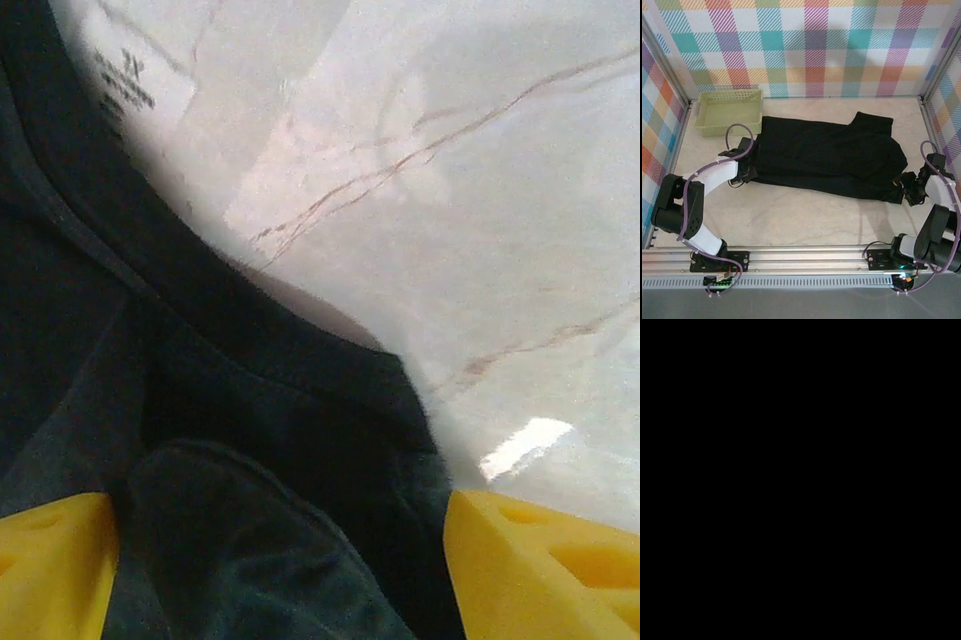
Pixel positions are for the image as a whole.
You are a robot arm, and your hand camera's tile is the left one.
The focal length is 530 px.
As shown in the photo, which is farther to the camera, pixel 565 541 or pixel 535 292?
pixel 535 292

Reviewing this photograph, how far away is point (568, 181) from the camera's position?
0.315 feet

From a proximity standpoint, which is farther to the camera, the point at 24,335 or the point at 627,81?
the point at 24,335

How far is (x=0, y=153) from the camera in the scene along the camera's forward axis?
11.6 centimetres

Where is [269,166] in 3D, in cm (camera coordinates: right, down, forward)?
(-1.1, -3.2, 11.0)

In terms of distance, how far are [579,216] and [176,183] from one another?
82 millimetres

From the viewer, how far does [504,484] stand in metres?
0.12

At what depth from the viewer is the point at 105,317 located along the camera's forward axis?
0.394ft

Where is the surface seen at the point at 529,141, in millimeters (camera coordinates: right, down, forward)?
(37, -31, 95)

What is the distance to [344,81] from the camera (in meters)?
0.10

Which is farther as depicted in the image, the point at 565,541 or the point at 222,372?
the point at 222,372

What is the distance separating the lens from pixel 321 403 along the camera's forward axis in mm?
119

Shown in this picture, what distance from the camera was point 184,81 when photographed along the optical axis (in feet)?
0.35

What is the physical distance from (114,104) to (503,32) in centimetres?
8.0

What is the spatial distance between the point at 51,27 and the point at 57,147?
0.03 m

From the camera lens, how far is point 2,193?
0.392ft

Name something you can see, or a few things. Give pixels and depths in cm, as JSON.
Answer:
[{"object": "small white tag", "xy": [138, 80], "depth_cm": 11.1}]
